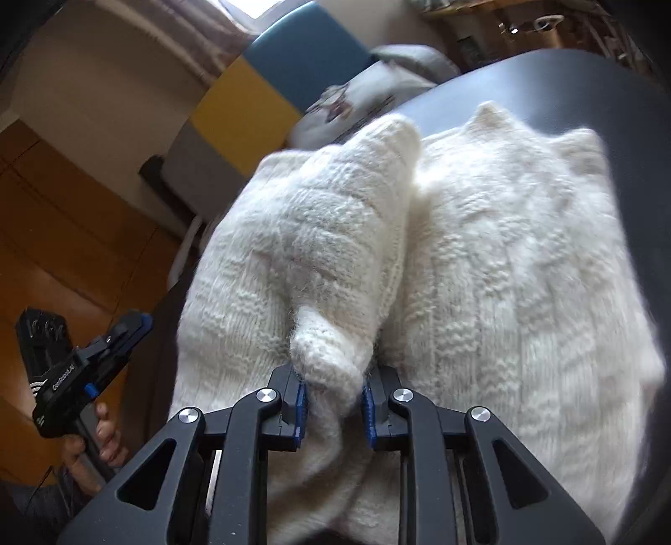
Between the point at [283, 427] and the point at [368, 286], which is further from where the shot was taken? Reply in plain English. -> The point at [368, 286] sits farther back.
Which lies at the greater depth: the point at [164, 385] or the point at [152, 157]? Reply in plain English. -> Looks like the point at [152, 157].
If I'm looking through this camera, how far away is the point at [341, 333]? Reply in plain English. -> Estimated at 3.8 in.
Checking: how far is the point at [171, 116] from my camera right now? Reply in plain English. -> About 39.6 in from the camera.
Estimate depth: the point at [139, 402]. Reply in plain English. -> The point at [139, 402] sits about 19.9 in away.
